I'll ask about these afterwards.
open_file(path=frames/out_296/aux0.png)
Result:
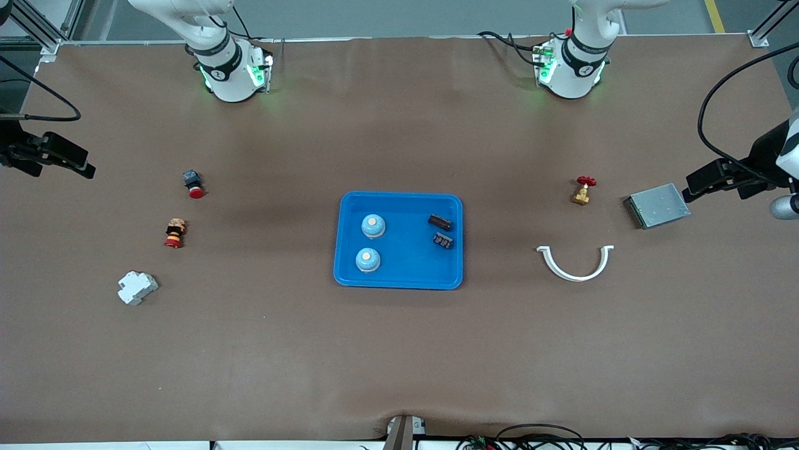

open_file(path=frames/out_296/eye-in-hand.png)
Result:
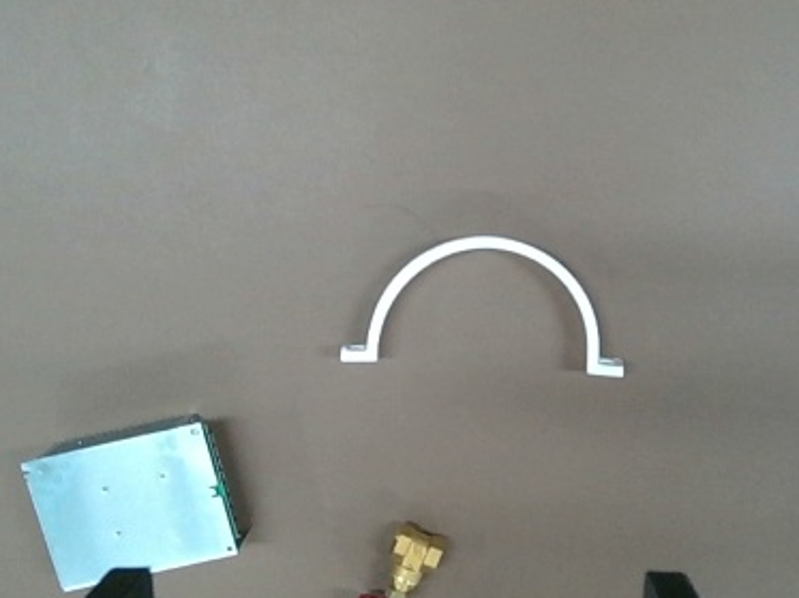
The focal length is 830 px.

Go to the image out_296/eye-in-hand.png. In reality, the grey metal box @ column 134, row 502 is 0.136 m wide.
